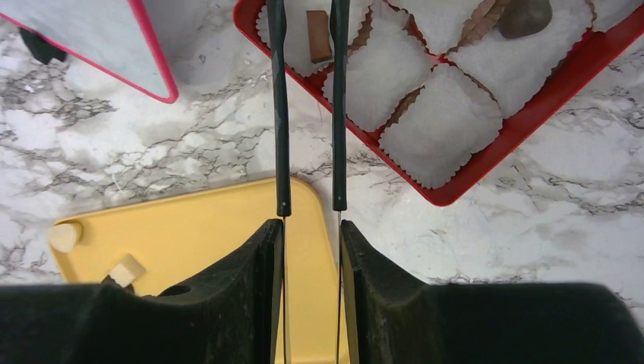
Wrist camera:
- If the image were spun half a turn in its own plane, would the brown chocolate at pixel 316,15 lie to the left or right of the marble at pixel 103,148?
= left
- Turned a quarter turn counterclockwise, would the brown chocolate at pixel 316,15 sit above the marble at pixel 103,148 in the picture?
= yes
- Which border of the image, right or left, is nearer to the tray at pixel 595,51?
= right
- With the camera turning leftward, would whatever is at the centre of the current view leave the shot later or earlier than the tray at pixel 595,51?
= later
